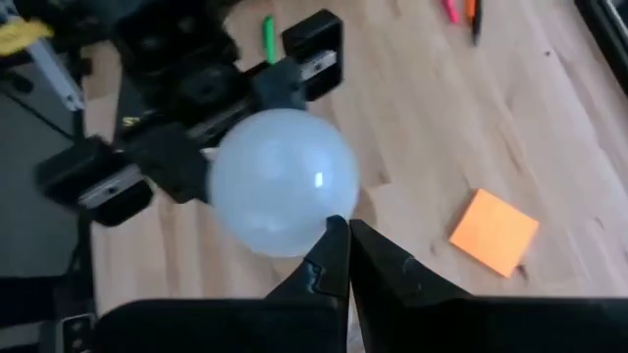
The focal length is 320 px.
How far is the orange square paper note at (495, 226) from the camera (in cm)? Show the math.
True size ≈ 7.7 cm
Opposite edges: (476, 260), (509, 205)
Apparent size = √((509 - 476)² + (260 - 205)²) = 64 px
Depth = focal length × true size / apparent size = 320 × 7.7 / 64 = 38.5 cm
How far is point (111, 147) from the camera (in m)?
0.165
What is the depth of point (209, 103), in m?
0.179
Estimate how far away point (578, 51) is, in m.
0.420
